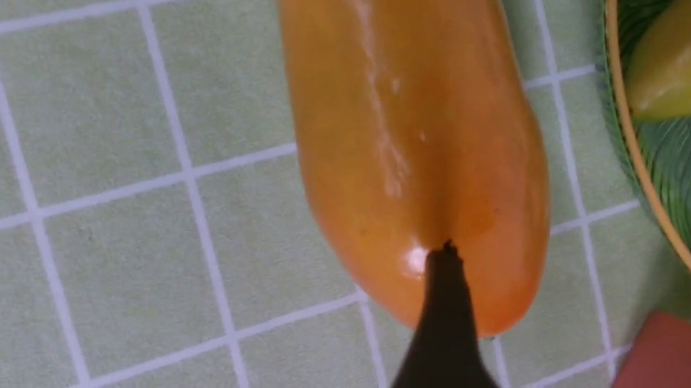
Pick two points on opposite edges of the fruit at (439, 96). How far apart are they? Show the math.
Actual size ≈ 5.3 cm
Opposite edges: (293, 117), (521, 85)
Size in the image = √((521 - 293)² + (117 - 85)²) = 230 px
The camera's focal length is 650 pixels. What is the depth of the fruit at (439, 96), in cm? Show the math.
Distance from the camera = focal length · actual size / size in the image = 650 · 5.3 / 230 = 15.0 cm
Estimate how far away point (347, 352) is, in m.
0.195
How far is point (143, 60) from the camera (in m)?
0.174
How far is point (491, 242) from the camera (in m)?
0.140
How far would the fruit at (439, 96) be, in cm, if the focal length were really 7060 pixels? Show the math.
Distance from the camera = focal length · actual size / size in the image = 7060 · 5.3 / 230 = 162.7 cm
